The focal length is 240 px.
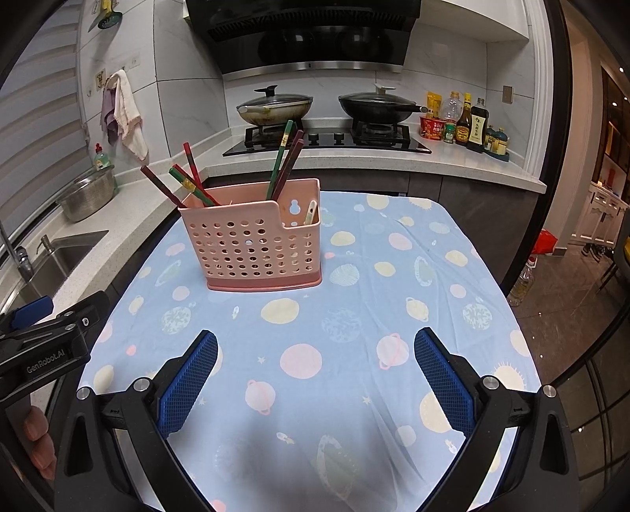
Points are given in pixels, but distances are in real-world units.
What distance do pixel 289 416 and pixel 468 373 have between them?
0.675 ft

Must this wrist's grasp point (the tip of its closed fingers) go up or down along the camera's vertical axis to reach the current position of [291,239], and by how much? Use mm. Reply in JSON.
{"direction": "up", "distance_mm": 68}

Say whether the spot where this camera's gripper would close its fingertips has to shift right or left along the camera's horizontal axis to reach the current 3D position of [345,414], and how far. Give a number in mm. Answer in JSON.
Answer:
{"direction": "right", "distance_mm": 29}

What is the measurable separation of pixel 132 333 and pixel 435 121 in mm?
1282

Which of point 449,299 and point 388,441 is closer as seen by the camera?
point 388,441

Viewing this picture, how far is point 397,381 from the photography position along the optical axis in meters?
0.240

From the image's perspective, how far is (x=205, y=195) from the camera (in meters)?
0.260

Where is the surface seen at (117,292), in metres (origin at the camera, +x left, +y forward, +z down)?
(0.413, 0.379, 0.057)

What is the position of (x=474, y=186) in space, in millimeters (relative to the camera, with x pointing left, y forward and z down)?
(-557, 697, -274)

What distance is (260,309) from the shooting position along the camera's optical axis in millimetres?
328

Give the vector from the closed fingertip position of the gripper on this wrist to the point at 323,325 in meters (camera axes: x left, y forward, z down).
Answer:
(-0.007, 0.175, 0.041)

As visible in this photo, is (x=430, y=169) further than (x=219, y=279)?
Yes

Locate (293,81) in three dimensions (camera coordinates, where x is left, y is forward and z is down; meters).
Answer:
(0.115, 0.965, -0.917)

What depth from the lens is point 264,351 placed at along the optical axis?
27.8 centimetres

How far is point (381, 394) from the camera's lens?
231 millimetres

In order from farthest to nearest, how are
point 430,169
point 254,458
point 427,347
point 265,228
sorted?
point 430,169 → point 265,228 → point 254,458 → point 427,347

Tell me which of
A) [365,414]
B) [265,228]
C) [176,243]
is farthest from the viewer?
[176,243]

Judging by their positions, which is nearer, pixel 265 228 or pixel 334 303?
pixel 265 228

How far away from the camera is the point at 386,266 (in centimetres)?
38.4

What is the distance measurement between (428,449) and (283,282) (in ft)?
0.953

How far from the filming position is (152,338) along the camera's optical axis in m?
0.282

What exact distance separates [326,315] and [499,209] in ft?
2.828

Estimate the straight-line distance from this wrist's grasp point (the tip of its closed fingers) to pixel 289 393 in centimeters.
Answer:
15.3

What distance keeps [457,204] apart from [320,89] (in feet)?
2.789

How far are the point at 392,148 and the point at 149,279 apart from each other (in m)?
0.806

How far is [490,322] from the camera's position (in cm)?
28.6

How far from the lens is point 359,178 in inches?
28.70
